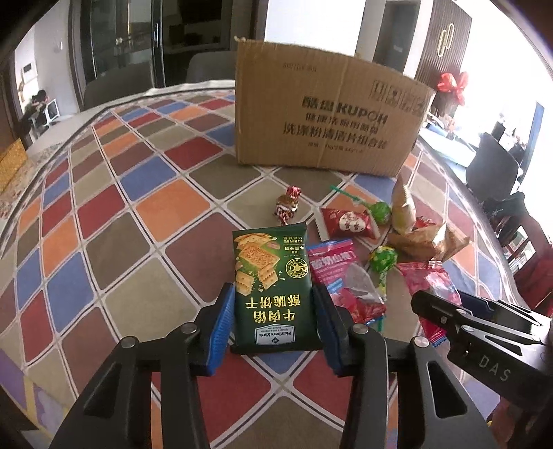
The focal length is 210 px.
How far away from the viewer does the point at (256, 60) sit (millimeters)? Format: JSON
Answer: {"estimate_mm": 145}
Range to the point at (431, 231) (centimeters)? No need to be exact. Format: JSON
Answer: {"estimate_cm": 17}
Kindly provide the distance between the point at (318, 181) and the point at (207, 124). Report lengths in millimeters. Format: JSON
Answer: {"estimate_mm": 228}
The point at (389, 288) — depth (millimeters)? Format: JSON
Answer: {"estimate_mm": 171}
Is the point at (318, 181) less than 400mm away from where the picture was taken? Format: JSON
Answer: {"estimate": true}
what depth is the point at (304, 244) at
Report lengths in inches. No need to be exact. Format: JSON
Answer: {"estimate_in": 5}
